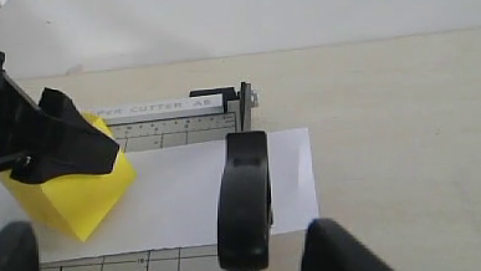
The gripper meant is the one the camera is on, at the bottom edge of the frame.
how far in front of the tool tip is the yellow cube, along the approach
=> The yellow cube: 0.242m.
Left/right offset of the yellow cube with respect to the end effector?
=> I'd say 0.062m left.
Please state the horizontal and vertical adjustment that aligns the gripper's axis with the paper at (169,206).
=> You'd move 0.002m right and 0.148m down.
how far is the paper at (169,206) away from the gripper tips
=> I'd put it at 0.309m.
